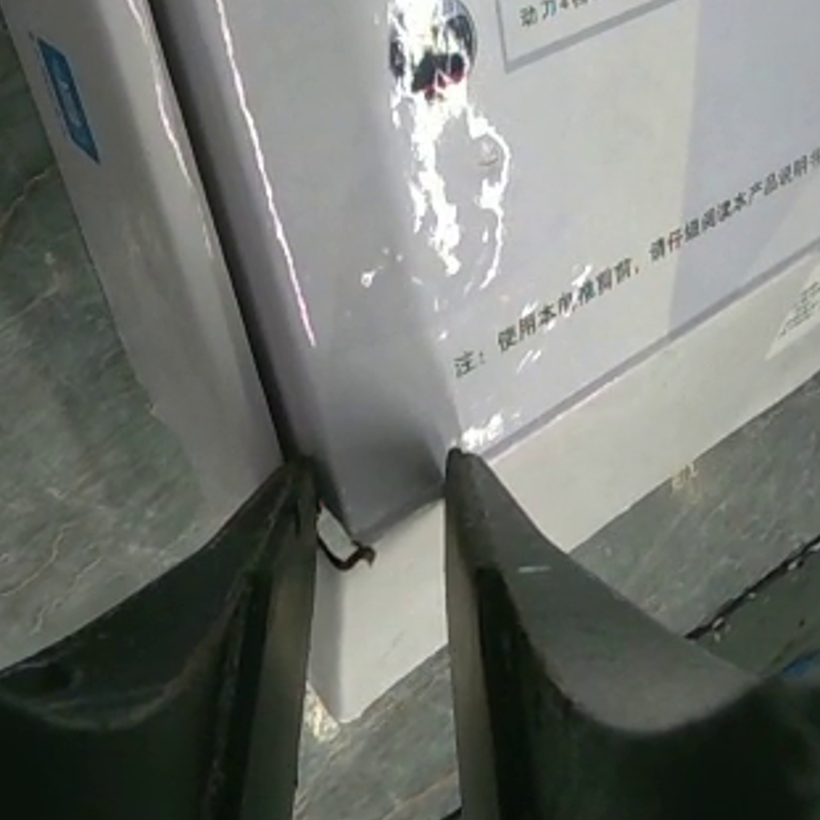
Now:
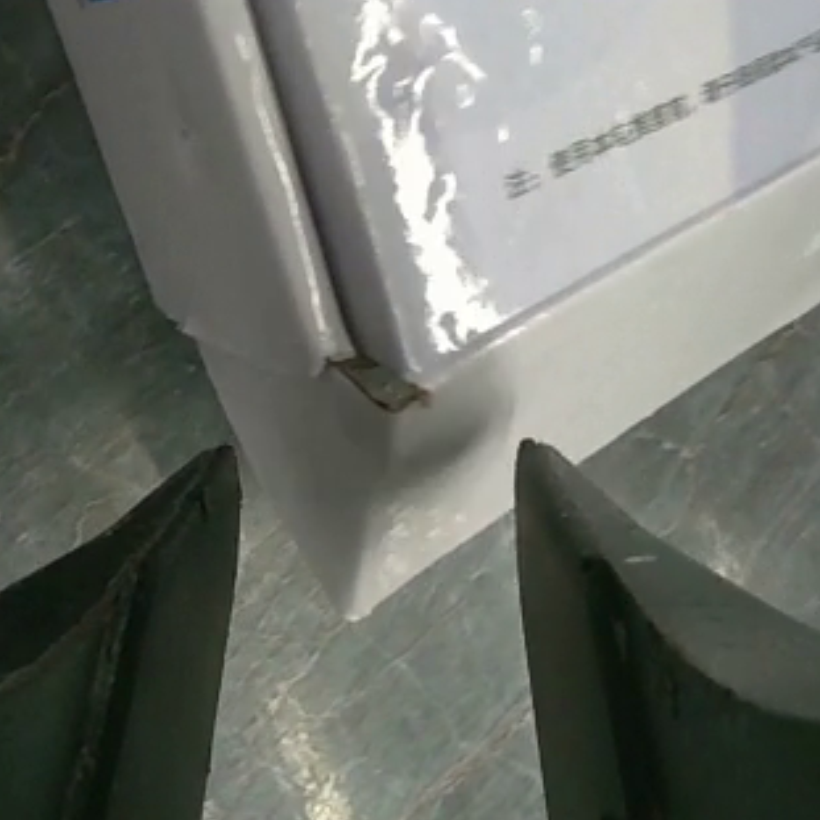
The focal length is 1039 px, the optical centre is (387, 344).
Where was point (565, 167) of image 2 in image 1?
[511, 341]
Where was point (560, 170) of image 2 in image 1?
[506, 344]
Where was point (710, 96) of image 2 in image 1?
[658, 252]
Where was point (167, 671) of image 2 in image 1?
on the gripper
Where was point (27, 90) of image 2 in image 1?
[12, 178]
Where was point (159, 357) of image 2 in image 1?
[131, 401]
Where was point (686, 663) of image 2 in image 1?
on the gripper
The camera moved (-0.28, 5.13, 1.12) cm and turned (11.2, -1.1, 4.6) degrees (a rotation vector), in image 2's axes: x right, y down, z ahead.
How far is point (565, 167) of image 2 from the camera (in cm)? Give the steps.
In image 1: (511, 341)
Lens distortion: small
With the camera's turn undone = (511, 341) rotated by (-11.2, 1.1, -4.6) degrees = (541, 536)
Shift in y = 536 − 167 = 369 px
Pixels from centre = 536 − 344 = 192 px
Depth = (focal length × move down − pixels from centre × move ahead) ÷ shift = (1039 × 5.13 − 192 × 1.12) ÷ 369 = (5330.07 − 215.04) ÷ 369 = 5115.03 ÷ 369 = 13.9 cm
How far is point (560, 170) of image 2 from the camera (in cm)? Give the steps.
In image 1: (506, 344)
Lens distortion: small
With the camera's turn undone = (506, 344) rotated by (-11.2, 1.1, -4.6) degrees = (537, 539)
Shift in y = 539 − 170 = 369 px
Pixels from centre = 539 − 344 = 195 px
Depth = (focal length × move down − pixels from centre × move ahead) ÷ shift = (1039 × 5.13 − 195 × 1.12) ÷ 369 = (5330.07 − 218.4) ÷ 369 = 5111.67 ÷ 369 = 13.9 cm
